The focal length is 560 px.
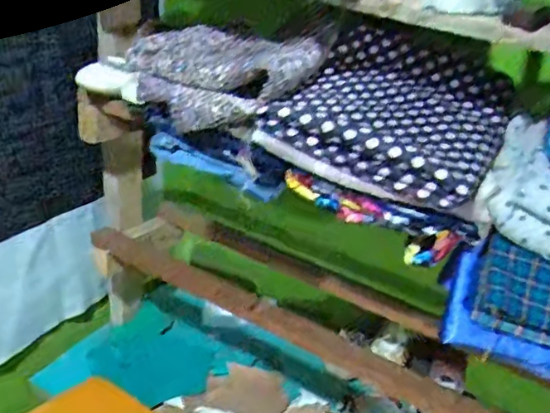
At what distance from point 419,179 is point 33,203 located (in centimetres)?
65.6

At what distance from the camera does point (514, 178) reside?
1.911 feet

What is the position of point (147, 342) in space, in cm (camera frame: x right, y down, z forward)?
(-25.1, 26.8, 111.2)

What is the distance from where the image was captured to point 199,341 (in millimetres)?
1095

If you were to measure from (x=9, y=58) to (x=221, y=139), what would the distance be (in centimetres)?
36.9

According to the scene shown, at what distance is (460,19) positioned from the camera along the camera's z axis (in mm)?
565

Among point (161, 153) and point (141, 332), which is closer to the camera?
point (161, 153)

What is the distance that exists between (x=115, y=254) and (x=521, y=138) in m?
0.658

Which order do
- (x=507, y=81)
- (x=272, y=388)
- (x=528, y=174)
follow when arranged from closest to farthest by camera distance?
(x=528, y=174) < (x=507, y=81) < (x=272, y=388)

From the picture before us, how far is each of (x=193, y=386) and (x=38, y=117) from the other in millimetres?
535

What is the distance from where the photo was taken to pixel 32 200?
92.1 cm

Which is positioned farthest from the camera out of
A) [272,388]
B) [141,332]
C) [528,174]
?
[141,332]

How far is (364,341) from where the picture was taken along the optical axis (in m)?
1.040

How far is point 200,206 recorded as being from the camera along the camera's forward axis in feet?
4.157

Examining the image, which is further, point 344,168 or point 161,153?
point 161,153

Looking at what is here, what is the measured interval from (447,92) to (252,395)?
613 millimetres

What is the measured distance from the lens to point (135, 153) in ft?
3.129

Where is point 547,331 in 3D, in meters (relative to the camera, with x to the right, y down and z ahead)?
(0.272, 0.125, 0.563)

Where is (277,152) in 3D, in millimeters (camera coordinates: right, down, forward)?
(2, -59, 608)

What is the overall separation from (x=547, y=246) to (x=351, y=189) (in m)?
0.201

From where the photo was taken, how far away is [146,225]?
1.030 m

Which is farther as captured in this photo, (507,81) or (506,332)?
(507,81)

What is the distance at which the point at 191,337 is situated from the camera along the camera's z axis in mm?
1104
